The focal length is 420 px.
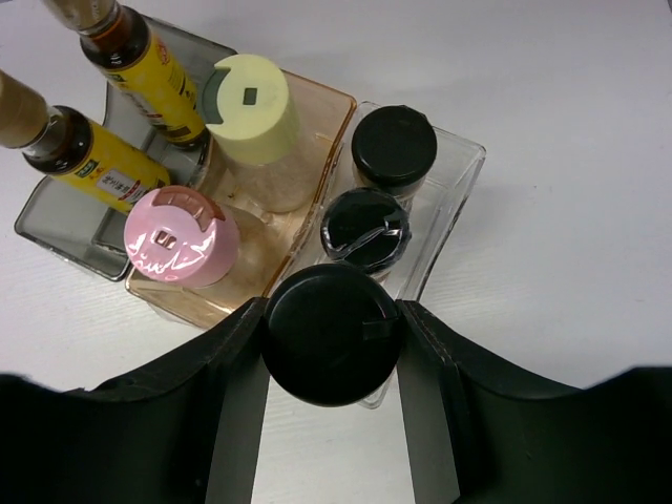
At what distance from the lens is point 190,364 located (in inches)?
3.35

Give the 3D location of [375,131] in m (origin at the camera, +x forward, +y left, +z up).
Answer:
(0.194, -0.020, 0.056)

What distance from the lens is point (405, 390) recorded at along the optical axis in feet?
0.400

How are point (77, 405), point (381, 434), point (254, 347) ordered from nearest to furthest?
point (77, 405), point (254, 347), point (381, 434)

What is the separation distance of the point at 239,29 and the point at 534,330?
12.51 inches

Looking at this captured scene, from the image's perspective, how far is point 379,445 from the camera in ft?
0.896

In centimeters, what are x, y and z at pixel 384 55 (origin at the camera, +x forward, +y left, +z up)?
(31.8, -4.1, 15.1)

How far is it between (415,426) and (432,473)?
0.79 inches

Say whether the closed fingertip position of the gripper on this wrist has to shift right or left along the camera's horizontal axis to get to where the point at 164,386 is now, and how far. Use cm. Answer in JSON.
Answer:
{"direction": "left", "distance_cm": 2.9}

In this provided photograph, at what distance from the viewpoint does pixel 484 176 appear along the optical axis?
0.973 feet

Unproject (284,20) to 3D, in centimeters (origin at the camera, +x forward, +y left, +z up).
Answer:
(32.9, 3.9, 18.4)

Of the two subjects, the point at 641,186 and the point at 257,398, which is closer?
the point at 257,398

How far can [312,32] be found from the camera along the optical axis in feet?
1.068

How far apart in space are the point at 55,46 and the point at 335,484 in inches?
15.98

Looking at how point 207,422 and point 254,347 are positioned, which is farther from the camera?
point 254,347

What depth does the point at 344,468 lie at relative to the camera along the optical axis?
10.73 inches

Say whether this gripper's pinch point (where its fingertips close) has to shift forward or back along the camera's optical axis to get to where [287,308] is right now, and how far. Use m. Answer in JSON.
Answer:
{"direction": "back", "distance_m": 0.030}

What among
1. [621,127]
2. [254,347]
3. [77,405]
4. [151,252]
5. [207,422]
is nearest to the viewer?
[77,405]

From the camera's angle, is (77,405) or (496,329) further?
(496,329)

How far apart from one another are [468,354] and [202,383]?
0.182ft

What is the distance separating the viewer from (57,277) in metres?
0.309

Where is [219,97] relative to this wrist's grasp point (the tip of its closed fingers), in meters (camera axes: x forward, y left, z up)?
(0.052, 0.055, 0.096)

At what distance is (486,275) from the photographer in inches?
11.23

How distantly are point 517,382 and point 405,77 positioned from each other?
28.8 cm

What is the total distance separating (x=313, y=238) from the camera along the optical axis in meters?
0.271

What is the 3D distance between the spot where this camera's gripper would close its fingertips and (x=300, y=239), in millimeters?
113
